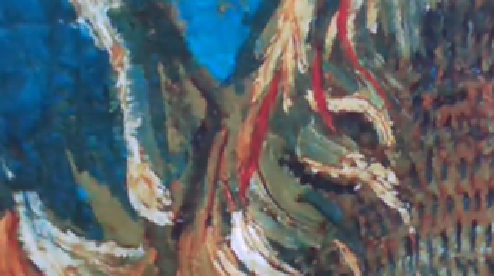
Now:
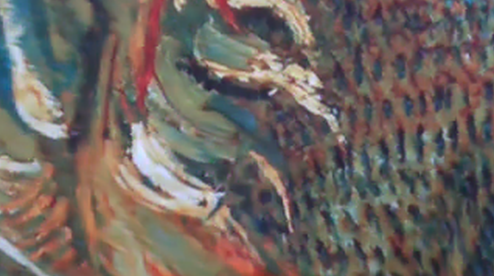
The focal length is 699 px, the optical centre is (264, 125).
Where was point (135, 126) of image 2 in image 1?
[236, 214]
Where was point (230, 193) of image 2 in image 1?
out of view
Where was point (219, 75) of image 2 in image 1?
[314, 170]
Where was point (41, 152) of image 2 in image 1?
[146, 238]
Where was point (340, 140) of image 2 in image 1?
[411, 231]
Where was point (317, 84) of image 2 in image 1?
[395, 181]
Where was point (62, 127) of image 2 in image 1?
[169, 215]
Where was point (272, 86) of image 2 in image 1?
[357, 181]
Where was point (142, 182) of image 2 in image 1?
[238, 267]
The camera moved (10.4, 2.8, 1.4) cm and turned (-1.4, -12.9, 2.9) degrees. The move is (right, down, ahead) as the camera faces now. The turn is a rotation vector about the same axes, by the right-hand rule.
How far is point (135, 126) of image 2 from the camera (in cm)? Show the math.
Same point in image 1: (236, 214)
Lens distortion: small
Corrected for the turn = (236, 214) rotated by (1.4, 12.9, -2.9) degrees = (399, 195)
Shift in x = 399 - 135 = 264 px
Pixels from centre = 399 - 264 = 135 px
Depth = (focal length * move right - pixels from centre * move ahead) / shift = (699 * 10.4 - 135 * 1.4) / 264 = (7269.6 - 189) / 264 = 7080.6 / 264 = 26.8 cm
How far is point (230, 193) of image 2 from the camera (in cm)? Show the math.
Same point in image 1: out of view, so can't triangulate
Depth ≈ 27.4 cm
